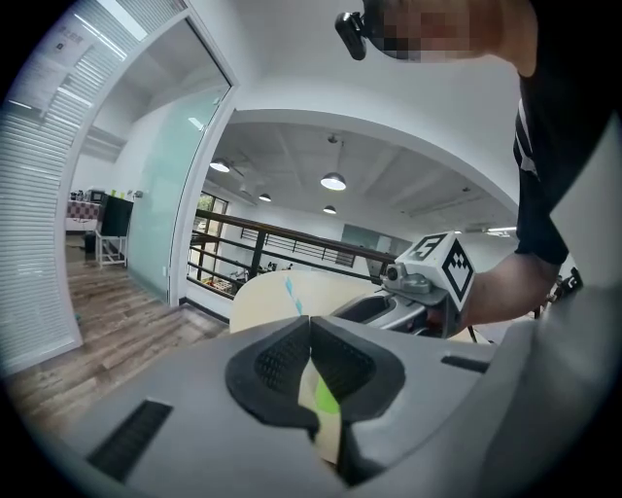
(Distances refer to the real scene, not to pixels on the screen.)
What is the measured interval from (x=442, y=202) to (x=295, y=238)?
609.2cm

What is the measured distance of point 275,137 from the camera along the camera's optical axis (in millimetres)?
3401

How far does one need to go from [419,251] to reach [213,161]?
4218 millimetres

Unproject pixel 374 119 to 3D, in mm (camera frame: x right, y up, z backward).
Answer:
(608, 1197, -1053)

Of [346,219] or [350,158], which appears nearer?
[350,158]

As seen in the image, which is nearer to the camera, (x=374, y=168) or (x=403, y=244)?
(x=374, y=168)

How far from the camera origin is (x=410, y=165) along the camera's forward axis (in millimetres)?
3301

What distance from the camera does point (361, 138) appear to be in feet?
9.711

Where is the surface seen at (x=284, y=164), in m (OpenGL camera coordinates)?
(-0.924, 2.942, -4.846)

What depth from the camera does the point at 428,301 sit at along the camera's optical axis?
0.115 metres

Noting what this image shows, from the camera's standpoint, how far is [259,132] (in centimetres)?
321.8

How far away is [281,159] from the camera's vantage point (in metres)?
4.495

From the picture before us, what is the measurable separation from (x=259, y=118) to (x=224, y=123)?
38.8 cm

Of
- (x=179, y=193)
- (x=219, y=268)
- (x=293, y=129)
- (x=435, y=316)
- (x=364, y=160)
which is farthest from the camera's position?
(x=219, y=268)

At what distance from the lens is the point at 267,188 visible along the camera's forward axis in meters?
6.650

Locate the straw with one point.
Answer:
[293, 295]

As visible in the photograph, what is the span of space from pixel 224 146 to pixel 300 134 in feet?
8.510

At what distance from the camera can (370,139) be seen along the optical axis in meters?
2.904
